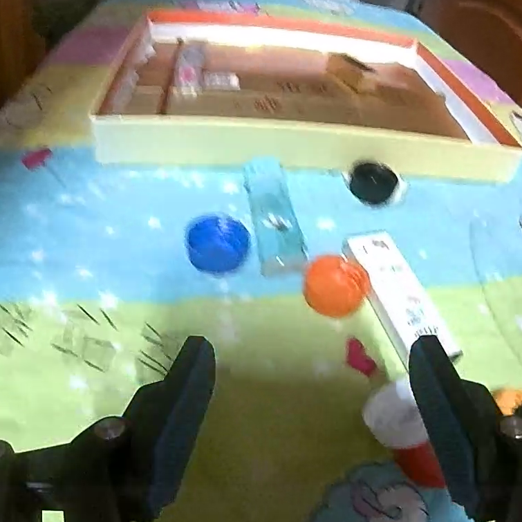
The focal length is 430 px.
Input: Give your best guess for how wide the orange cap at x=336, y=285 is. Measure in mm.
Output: 29
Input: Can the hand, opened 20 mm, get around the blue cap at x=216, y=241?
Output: no
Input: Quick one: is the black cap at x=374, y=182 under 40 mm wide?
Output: yes
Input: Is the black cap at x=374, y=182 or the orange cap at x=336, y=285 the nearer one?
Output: orange cap
